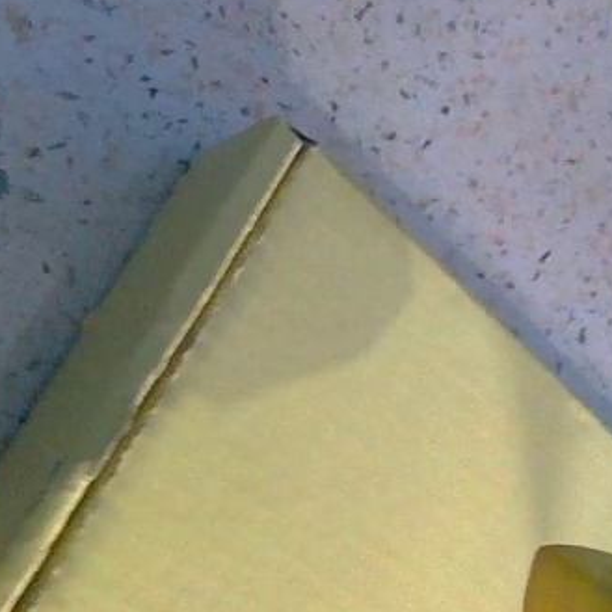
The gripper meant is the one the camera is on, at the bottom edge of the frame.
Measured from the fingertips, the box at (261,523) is 1.9 cm away.
